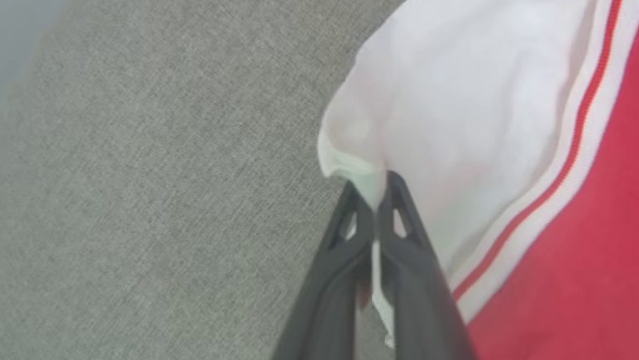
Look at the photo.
**Question:** What's the depth to the sleeve near (464, 85)? Reply in plain English.
**Answer:** The sleeve near (464, 85) has a depth from the camera of 14.4 cm.

**Question:** Find the distance between the spot at pixel (215, 122) and the camera. Reply in plain English.
**Answer:** The spot at pixel (215, 122) lies at roughly 18.5 cm from the camera.

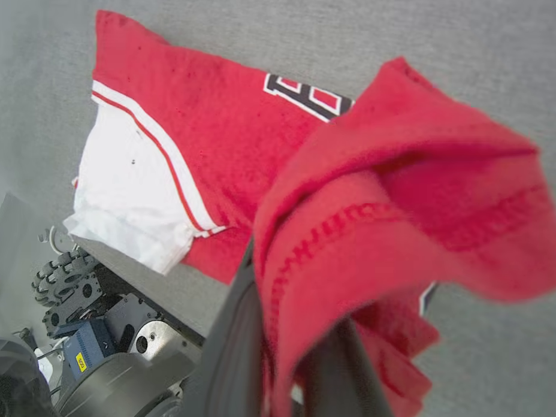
**Question:** What's the depth to the garment near (183, 112)? Reply in plain English.
**Answer:** The garment near (183, 112) has a depth from the camera of 20.5 cm.

**Question:** Find the distance between the spot at pixel (461, 325) and the camera. Reply in plain English.
**Answer:** The spot at pixel (461, 325) lies at roughly 15.4 cm from the camera.

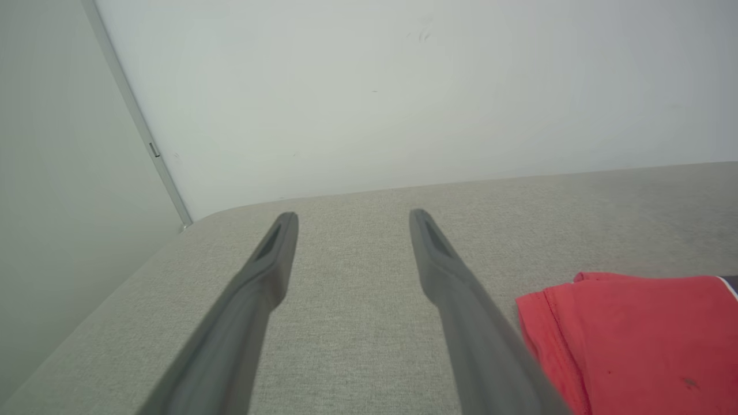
**Question:** What's the depth to the garment near (634, 340)? Reply in plain English.
**Answer:** The garment near (634, 340) has a depth from the camera of 18.8 cm.

**Question:** Find the distance between the spot at pixel (659, 49) and the camera. Reply in plain English.
**Answer:** The spot at pixel (659, 49) lies at roughly 53.9 cm from the camera.

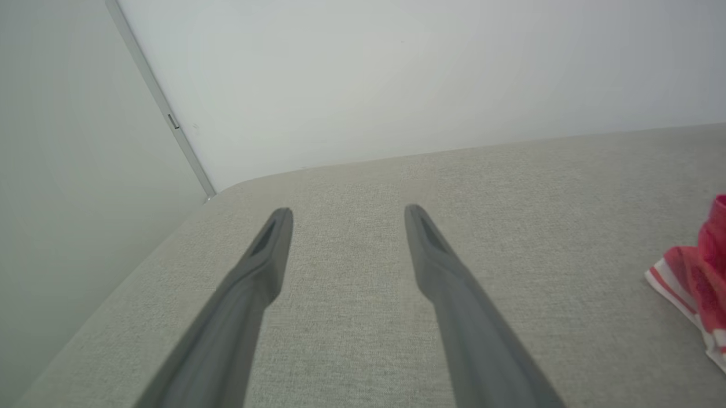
**Question:** What's the depth to the spot at pixel (582, 367)? Reply in plain English.
**Answer:** The spot at pixel (582, 367) has a depth from the camera of 16.8 cm.

**Question:** Find the distance between the spot at pixel (180, 64) and the camera. Reply in plain English.
**Answer:** The spot at pixel (180, 64) lies at roughly 62.0 cm from the camera.

